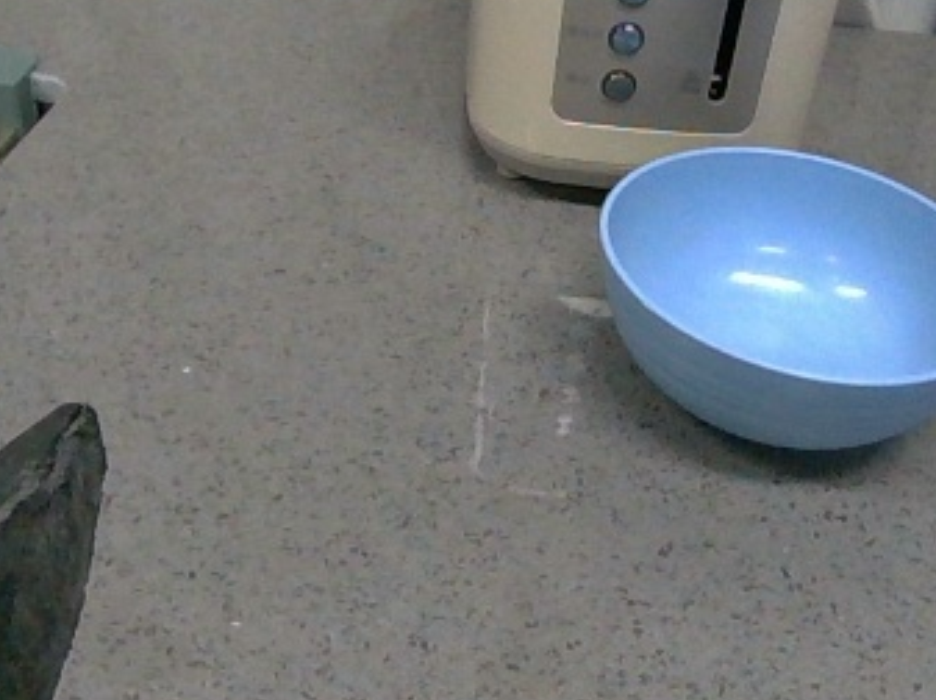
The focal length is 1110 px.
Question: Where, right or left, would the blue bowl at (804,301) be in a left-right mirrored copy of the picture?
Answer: Left

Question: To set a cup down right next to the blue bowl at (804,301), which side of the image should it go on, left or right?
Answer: Right

